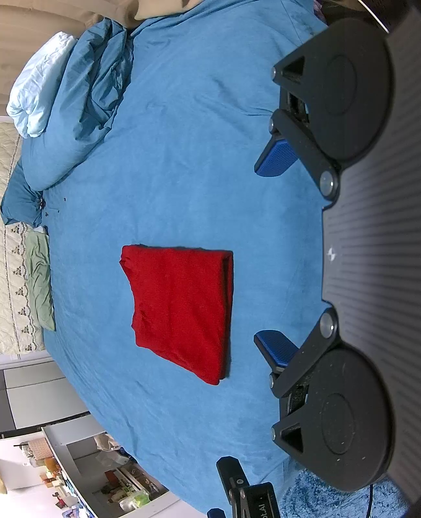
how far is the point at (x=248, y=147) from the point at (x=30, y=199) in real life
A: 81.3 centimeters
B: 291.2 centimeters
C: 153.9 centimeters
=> C
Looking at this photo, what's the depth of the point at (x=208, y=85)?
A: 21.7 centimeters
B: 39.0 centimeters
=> B
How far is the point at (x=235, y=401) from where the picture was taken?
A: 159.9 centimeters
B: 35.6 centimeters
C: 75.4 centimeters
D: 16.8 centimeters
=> B
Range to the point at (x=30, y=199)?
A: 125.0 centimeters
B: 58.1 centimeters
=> A
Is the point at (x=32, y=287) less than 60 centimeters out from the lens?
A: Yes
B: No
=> B
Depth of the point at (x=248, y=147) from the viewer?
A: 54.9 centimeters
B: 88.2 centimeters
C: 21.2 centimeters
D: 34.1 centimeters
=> D
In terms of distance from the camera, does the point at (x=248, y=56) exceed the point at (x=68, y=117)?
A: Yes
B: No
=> B
